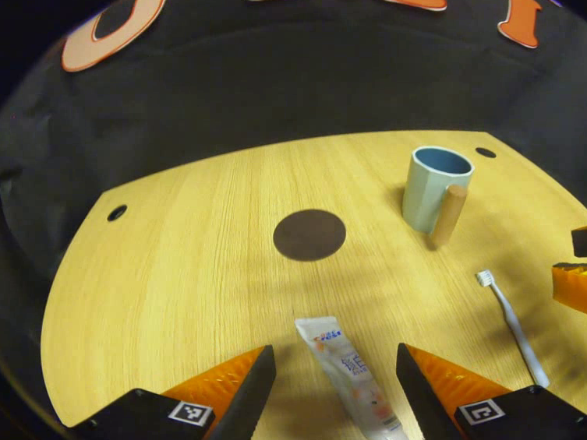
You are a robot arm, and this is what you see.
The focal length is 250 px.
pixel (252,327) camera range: 21 cm
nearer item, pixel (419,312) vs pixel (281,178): Pixel (419,312)
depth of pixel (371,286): 23 cm
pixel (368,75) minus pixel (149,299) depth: 13 cm
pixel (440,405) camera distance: 6 cm
